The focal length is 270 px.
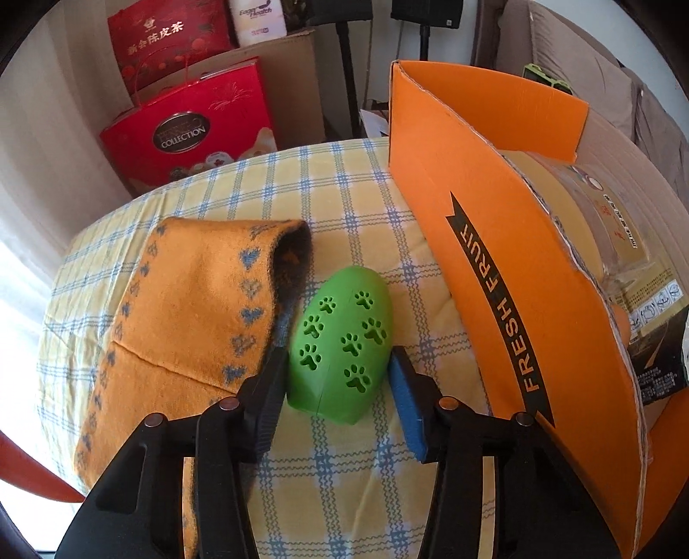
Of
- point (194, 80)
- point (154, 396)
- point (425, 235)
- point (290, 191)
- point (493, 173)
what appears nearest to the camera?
point (493, 173)

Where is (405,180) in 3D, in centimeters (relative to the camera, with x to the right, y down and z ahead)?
(4.5, -7.2, 16.6)

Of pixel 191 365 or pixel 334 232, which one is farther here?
pixel 334 232

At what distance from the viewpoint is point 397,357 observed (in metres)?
0.108

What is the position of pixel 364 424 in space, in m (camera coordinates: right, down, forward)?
(0.012, 0.064, 0.111)

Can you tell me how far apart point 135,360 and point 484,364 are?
194 mm

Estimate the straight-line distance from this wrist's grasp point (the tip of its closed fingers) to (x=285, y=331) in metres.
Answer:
0.031

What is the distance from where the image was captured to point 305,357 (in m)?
0.106

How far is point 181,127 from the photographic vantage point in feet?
1.093

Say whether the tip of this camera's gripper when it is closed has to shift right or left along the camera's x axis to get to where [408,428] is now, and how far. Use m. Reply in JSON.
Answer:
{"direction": "right", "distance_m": 0.023}

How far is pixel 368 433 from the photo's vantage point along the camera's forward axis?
0.355 ft

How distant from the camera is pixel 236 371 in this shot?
0.120m

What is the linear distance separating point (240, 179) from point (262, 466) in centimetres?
21.3

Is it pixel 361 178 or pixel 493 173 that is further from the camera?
pixel 361 178

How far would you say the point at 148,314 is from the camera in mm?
135

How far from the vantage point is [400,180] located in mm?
175

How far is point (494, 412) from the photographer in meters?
0.101

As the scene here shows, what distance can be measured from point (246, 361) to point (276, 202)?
11.9 centimetres

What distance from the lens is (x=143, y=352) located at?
0.124 meters

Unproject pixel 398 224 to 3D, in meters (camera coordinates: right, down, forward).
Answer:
(0.040, -0.040, 0.168)

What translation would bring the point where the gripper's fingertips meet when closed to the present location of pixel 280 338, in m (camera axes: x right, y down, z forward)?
(-0.031, -0.010, 0.002)

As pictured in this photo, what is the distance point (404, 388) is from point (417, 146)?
11.9 centimetres

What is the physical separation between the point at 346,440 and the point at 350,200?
0.152 m

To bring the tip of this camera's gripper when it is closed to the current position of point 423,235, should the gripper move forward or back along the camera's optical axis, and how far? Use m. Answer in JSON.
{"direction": "forward", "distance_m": 0.031}

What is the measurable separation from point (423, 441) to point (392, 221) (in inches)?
5.41

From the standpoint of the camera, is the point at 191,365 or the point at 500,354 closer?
the point at 500,354

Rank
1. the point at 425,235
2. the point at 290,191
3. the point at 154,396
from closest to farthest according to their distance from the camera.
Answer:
the point at 154,396 → the point at 425,235 → the point at 290,191
